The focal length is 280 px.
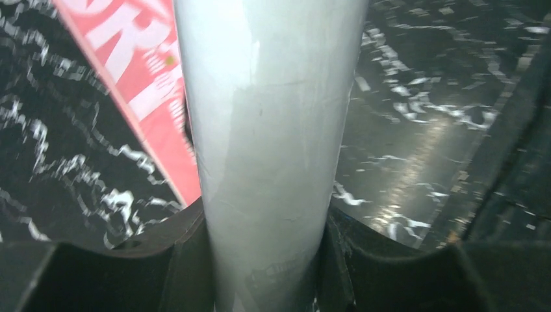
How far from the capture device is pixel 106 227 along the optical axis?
0.320 meters

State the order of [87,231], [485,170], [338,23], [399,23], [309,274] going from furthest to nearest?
1. [87,231]
2. [399,23]
3. [485,170]
4. [309,274]
5. [338,23]

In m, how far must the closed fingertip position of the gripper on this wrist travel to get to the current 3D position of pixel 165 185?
0.202

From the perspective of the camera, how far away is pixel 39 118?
1.164 feet

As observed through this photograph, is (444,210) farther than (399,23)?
No

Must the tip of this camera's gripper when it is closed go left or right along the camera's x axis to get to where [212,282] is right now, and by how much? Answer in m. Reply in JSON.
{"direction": "left", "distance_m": 0.021}

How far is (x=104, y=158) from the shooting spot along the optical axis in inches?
13.09

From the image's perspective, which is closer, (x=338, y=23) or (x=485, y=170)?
(x=338, y=23)

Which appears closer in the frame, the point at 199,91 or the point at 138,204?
the point at 199,91

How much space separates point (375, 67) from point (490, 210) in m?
0.180

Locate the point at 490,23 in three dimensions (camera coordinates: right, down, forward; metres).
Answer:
(0.227, -0.139, 0.287)

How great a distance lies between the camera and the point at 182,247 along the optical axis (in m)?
0.074

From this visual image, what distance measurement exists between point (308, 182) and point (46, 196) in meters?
0.382

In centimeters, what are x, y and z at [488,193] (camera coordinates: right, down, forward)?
(21.2, 3.3, 27.0)

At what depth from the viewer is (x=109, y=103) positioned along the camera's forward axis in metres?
0.342

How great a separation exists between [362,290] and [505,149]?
11.83 inches

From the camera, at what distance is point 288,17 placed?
0.061m

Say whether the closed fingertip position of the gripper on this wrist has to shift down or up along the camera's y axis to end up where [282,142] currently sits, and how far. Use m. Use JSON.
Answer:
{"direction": "up", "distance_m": 0.022}

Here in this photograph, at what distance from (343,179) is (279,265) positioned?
0.207m

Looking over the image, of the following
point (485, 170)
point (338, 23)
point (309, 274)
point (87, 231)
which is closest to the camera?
point (338, 23)

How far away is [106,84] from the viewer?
334mm

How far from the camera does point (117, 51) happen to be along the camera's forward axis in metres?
0.335

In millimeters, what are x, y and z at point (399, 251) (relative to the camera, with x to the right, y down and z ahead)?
(31, 22, 67)

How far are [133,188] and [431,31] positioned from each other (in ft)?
1.210

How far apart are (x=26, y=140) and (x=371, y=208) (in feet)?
1.391

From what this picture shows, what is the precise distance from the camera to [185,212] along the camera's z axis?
0.335ft

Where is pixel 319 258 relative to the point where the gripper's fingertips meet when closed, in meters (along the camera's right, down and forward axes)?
(0.021, 0.021, -0.041)
